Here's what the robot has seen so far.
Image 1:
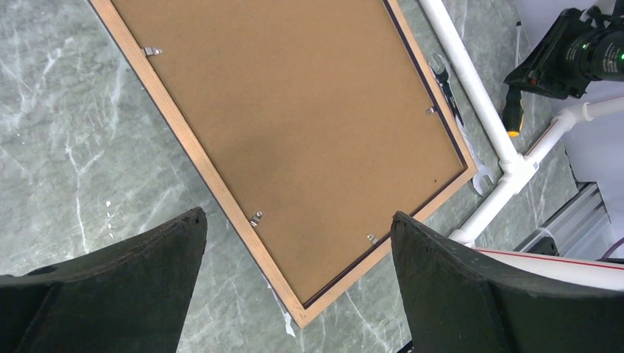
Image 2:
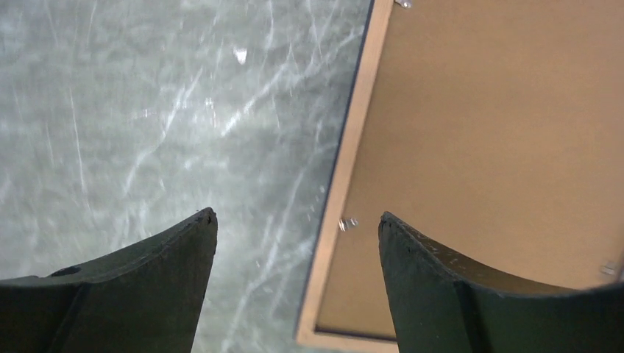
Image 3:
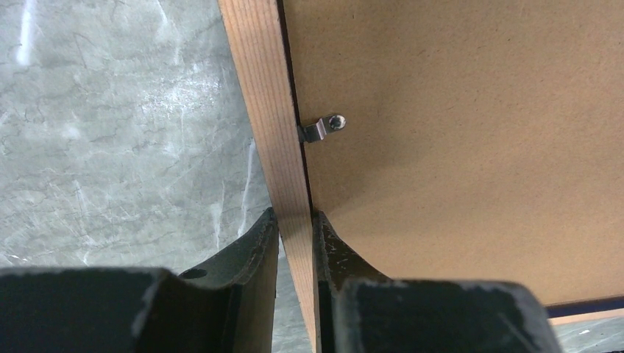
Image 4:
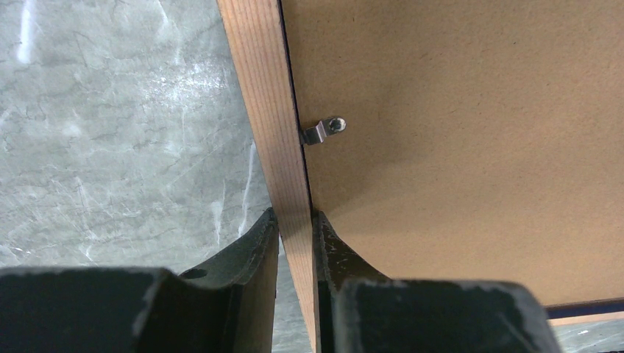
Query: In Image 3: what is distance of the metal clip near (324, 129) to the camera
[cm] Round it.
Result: about 12 centimeters
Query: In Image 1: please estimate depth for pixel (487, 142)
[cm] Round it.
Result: about 51 centimeters
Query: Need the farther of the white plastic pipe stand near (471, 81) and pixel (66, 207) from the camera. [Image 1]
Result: the white plastic pipe stand near (471, 81)
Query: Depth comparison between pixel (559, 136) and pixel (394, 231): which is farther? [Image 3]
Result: pixel (394, 231)
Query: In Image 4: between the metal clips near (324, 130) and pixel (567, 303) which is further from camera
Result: pixel (567, 303)
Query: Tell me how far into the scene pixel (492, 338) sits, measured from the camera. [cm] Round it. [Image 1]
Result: about 7 centimeters
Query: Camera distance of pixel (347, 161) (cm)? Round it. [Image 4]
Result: about 13 centimeters
